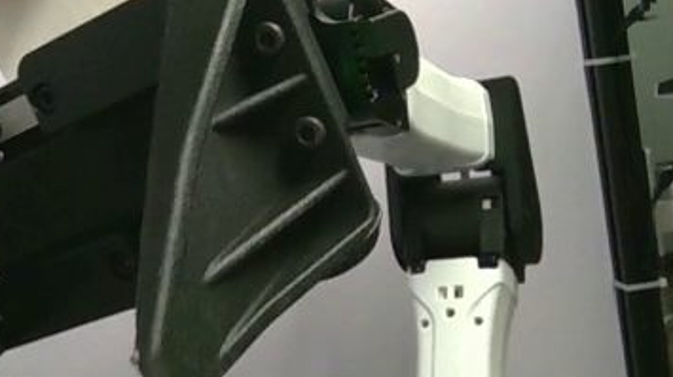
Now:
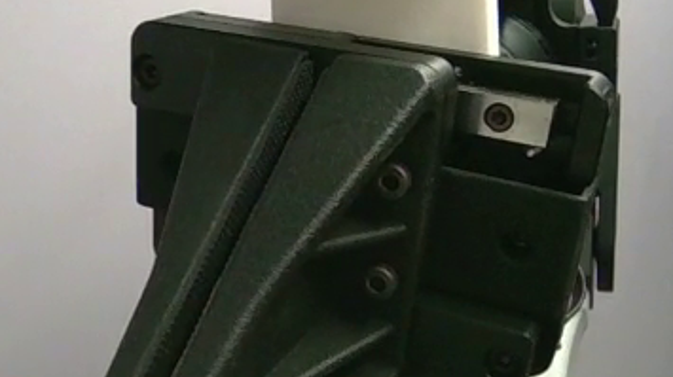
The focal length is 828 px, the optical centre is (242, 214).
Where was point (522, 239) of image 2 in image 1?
moved
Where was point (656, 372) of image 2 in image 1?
[578, 324]
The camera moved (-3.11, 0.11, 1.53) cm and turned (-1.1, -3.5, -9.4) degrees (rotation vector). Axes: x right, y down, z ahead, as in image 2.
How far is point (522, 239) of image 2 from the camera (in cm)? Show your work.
In image 1: it moved, so can't triangulate
Depth ≈ 15.5 cm
